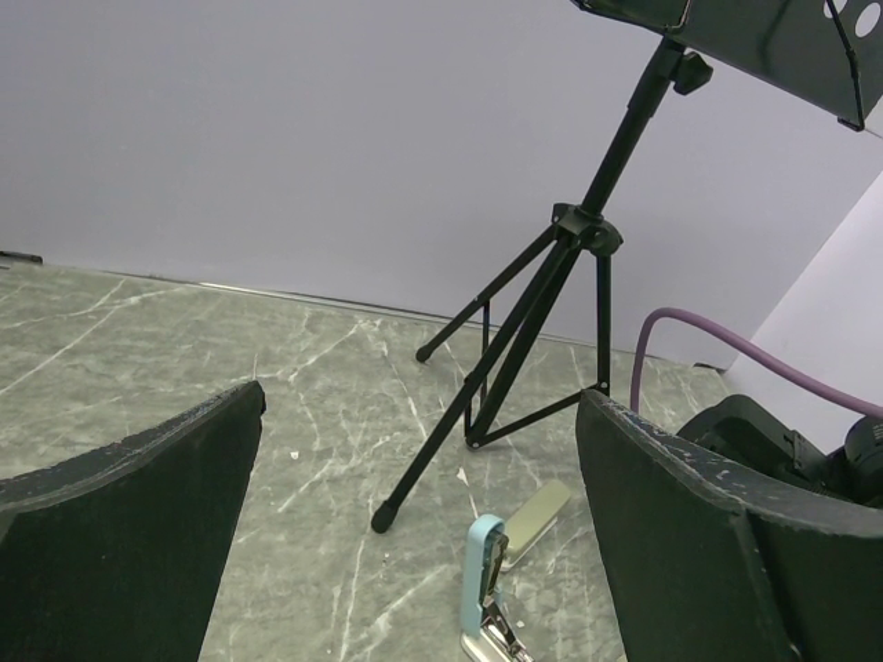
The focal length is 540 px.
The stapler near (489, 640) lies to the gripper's right.
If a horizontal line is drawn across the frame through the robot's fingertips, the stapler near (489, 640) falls below it.
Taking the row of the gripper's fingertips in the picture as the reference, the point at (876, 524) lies below it.
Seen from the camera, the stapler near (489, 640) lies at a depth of 422 millimeters.
